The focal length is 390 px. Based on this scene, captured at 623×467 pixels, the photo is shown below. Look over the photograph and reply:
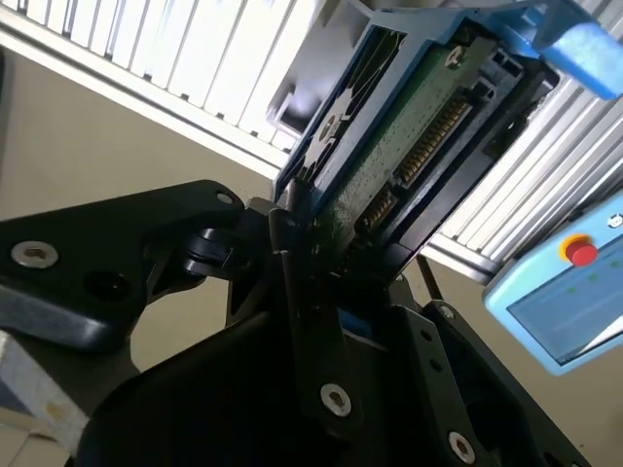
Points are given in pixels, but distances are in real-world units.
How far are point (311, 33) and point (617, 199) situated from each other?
368mm

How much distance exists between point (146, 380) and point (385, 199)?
7.4 centimetres

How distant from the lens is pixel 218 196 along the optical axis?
0.11 metres

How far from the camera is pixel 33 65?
3.758 ft

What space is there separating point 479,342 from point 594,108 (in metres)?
0.41

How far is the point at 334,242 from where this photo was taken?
119mm

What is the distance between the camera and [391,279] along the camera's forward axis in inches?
4.56

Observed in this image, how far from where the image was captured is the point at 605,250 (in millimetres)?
448

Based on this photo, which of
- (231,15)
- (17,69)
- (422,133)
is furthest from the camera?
(17,69)

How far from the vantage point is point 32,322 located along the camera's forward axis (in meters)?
0.06

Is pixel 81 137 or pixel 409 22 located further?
pixel 81 137

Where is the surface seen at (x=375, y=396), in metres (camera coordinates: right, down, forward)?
(0.014, 0.035, 0.082)

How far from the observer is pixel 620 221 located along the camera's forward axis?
422mm

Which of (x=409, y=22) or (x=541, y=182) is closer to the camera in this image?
(x=409, y=22)

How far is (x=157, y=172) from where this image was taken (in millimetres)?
1311

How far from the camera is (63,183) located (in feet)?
4.41

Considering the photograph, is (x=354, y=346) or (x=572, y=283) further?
(x=572, y=283)

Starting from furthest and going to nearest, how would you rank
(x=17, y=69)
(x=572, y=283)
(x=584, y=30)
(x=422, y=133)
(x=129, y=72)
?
(x=17, y=69), (x=572, y=283), (x=129, y=72), (x=422, y=133), (x=584, y=30)

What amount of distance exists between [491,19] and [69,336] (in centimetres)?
11.1

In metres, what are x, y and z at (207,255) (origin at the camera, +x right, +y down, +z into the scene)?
(-0.028, 0.007, 0.106)

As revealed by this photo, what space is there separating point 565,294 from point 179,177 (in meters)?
1.17

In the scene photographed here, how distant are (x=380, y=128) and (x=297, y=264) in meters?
0.05

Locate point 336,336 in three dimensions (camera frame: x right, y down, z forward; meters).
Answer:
(0.006, 0.022, 0.083)
